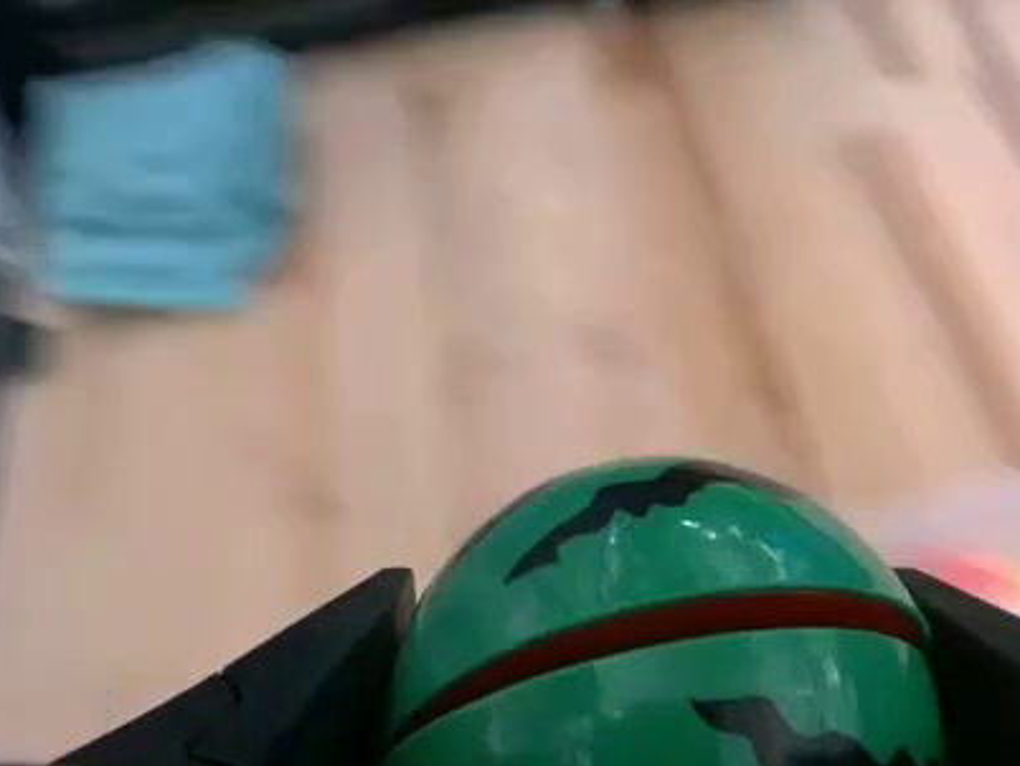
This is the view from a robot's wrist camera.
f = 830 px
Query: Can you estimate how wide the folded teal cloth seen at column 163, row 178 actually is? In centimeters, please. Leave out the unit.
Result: 13.5
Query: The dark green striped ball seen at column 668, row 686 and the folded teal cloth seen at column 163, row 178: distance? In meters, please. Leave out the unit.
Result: 0.398
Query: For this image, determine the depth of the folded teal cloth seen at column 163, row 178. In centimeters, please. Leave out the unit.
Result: 37.9
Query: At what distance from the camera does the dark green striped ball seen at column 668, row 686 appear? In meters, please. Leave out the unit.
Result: 0.071
